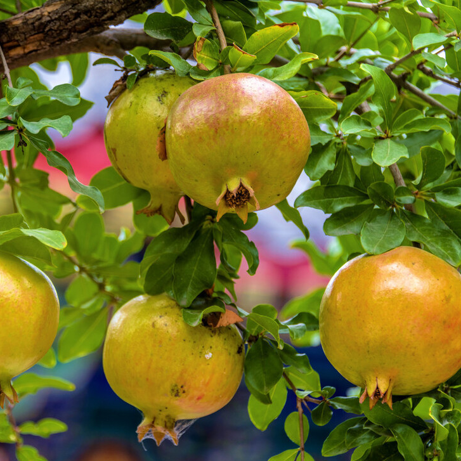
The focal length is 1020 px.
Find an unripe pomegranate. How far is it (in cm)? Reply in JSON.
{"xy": [398, 323], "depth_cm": 52.6}
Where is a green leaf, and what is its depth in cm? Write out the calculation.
Location: (194, 269)
Opposite edges: (182, 305), (209, 228)
Apparent size = sqrt((209 - 182)^2 + (305 - 228)^2) = 82 px
Physical size ≈ 4.9 cm
Distance from the camera = focal length * physical size / apparent size = 1020 * 4.9 / 82 = 61.0 cm
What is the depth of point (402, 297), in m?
0.53
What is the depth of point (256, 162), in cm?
51.2
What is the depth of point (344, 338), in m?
0.54
